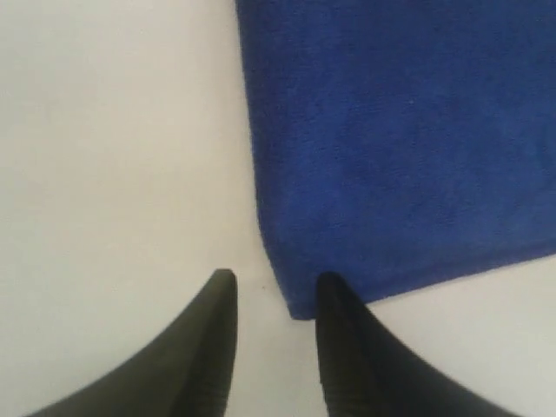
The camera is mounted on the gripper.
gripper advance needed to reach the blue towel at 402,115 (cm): 3.9
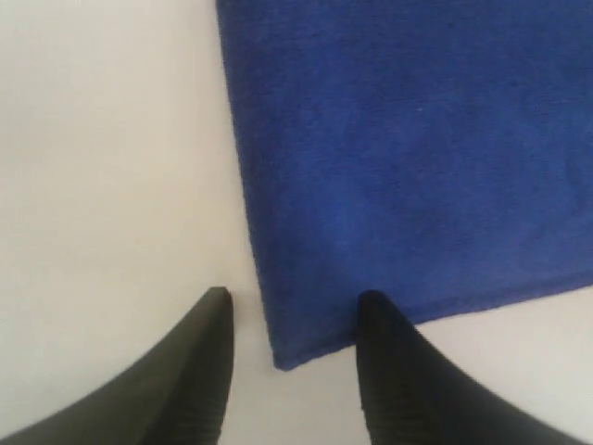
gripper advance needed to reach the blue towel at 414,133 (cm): 2.6
